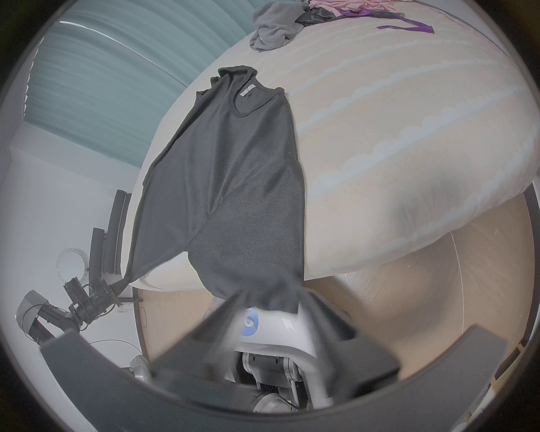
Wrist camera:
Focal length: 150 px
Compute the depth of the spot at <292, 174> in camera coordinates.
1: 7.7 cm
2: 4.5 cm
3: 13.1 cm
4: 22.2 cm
3
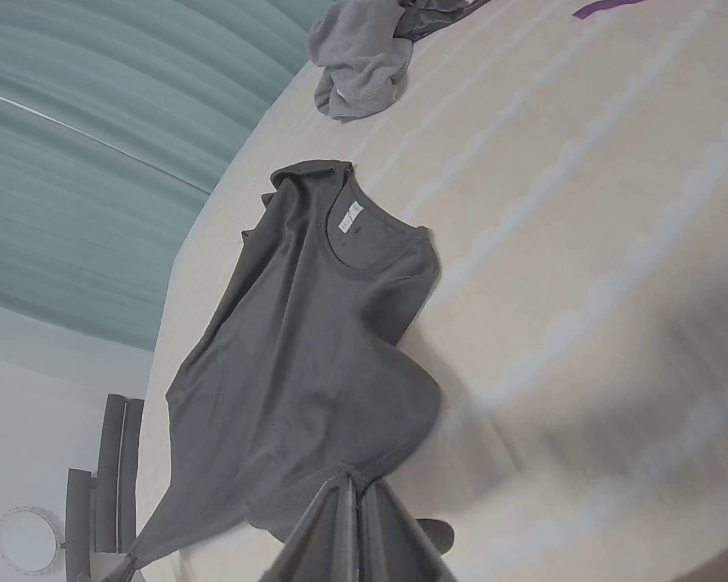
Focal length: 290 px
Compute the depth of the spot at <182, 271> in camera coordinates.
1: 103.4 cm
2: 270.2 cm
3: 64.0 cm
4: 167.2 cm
1
